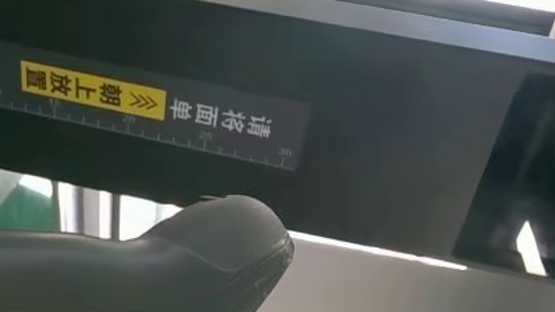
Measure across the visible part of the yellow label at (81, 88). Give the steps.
True size: about 8.5 cm
Edges: (22, 76), (165, 105)
Size in the image = sqrt((165 - 22)^2 + (105 - 76)^2) = 146 px
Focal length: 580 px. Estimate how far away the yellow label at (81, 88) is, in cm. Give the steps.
Depth = focal length * true size / size in the image = 580 * 8.5 / 146 = 33.8 cm
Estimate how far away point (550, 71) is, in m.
0.28
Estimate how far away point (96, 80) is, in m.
0.32
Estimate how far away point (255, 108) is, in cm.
31.2
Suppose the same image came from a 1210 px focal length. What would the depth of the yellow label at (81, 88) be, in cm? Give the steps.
Depth = focal length * true size / size in the image = 1210 * 8.5 / 146 = 70.4 cm
